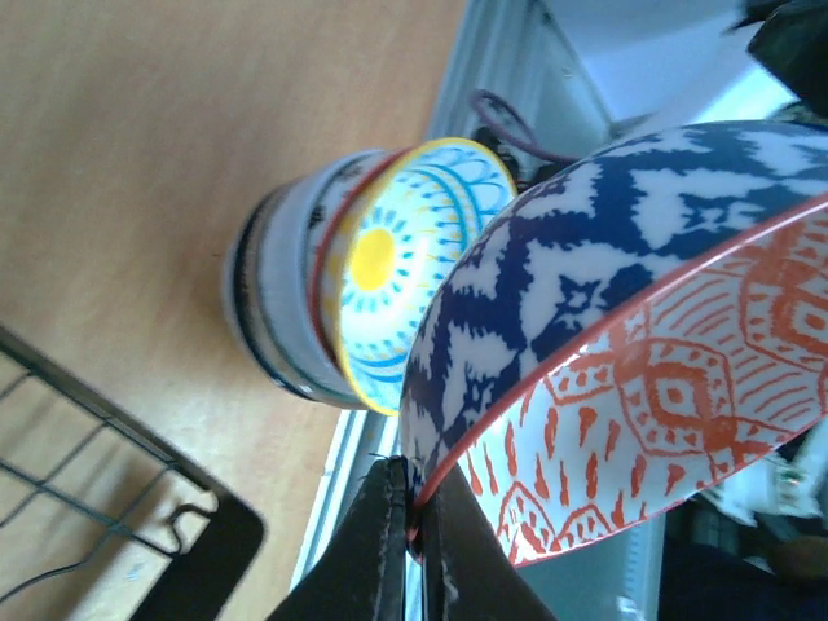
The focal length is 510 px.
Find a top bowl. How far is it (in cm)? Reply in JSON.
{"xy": [427, 210], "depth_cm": 25.3}
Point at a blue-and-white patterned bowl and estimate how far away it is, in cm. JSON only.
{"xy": [611, 229], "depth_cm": 6.7}
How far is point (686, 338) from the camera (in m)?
0.137
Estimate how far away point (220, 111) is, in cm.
28.7
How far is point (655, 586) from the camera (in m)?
0.702
